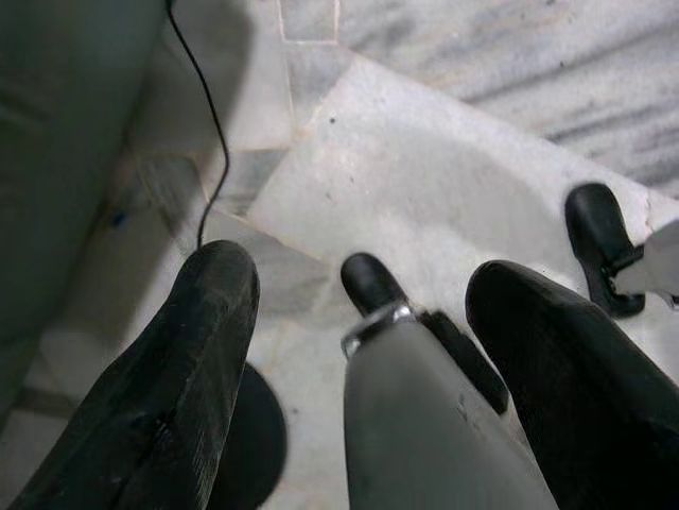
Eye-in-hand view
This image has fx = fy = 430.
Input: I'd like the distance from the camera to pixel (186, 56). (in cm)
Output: From where the picture was taken, pixel (186, 56) is about 61.0cm away.
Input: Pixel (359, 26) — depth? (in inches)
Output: Pixel (359, 26) has a depth from the camera of 23.6in.
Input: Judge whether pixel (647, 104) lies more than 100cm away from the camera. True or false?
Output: false
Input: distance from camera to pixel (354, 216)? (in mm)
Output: The depth of pixel (354, 216) is 623mm.
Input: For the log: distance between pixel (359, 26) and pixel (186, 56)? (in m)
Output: distance from pixel (359, 26) to pixel (186, 56) is roughly 0.248m
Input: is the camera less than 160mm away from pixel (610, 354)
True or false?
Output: true
